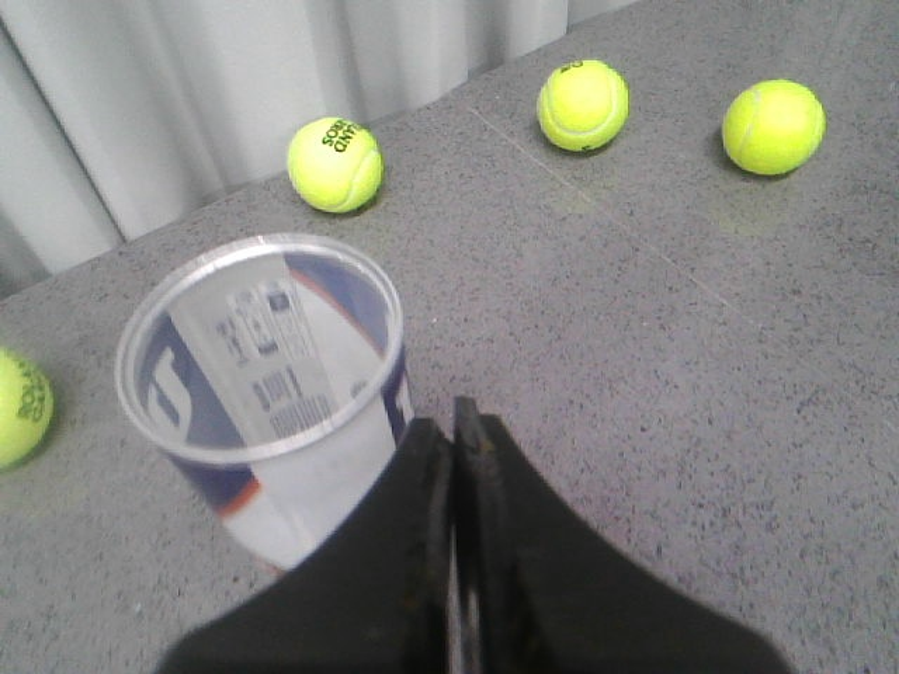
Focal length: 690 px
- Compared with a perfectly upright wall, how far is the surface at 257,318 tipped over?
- Approx. 7 deg.
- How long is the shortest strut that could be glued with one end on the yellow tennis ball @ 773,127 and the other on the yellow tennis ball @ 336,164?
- Approx. 24.6 centimeters.
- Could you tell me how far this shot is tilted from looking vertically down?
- Approx. 35 deg.
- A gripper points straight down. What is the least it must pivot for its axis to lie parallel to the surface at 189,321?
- Approx. 7 deg.
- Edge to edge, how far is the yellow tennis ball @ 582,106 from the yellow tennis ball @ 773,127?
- Approx. 6.7 centimeters.
